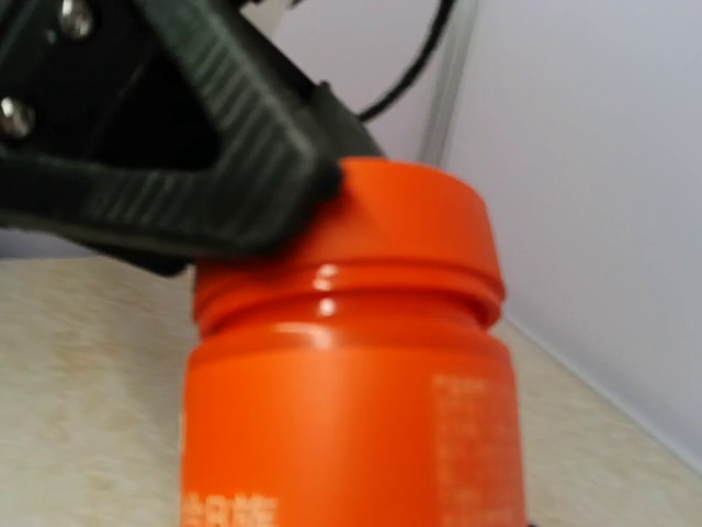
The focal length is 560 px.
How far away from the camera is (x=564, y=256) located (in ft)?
2.43

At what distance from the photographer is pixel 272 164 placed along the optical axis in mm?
64

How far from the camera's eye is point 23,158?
0.08 m

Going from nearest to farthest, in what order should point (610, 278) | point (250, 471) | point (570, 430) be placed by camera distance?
1. point (250, 471)
2. point (570, 430)
3. point (610, 278)

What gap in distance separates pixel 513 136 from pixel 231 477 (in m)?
0.82

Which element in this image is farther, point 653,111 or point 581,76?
point 581,76

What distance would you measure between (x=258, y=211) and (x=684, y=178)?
0.66 m

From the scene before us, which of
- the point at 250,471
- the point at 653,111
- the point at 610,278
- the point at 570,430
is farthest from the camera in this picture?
the point at 610,278

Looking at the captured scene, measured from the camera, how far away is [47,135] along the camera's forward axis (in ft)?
0.32

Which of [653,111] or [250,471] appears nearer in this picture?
[250,471]

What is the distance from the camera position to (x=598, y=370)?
695 mm

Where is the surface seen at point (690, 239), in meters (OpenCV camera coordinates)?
(0.396, -0.028, 0.581)

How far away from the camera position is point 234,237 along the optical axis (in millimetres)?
64

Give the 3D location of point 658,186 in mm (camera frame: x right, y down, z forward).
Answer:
(374, -93, 613)

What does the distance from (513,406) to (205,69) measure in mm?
62

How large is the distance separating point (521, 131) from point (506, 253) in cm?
18.5

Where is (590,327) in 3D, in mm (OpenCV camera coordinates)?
(326, 85, 706)

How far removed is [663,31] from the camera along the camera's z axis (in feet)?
1.93

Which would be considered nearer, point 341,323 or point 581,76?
point 341,323

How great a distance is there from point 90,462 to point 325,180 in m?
0.42

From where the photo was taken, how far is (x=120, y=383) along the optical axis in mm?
495

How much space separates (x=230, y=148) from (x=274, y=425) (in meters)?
0.03

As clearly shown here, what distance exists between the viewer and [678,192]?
1.939 feet
